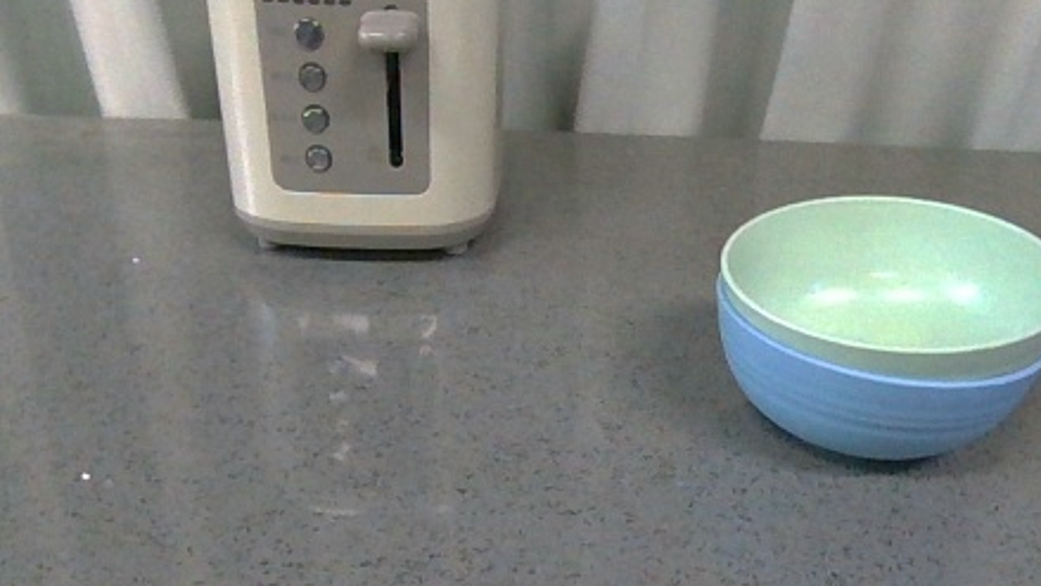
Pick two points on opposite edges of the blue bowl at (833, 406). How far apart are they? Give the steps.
Actual size ≈ 11.0 cm
Opposite edges: (725, 357), (1013, 408)
Apparent size = √((1013 − 725)² + (408 − 357)²) = 292 px
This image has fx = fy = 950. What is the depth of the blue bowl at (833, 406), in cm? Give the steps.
Depth = focal length × actual size ÷ apparent size = 950 × 11.0 ÷ 292 = 35.8 cm
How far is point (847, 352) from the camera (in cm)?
33.7
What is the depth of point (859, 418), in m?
0.355
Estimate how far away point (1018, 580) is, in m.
0.331
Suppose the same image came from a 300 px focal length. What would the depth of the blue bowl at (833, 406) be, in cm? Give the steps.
Depth = focal length × actual size ÷ apparent size = 300 × 11.0 ÷ 292 = 11.3 cm
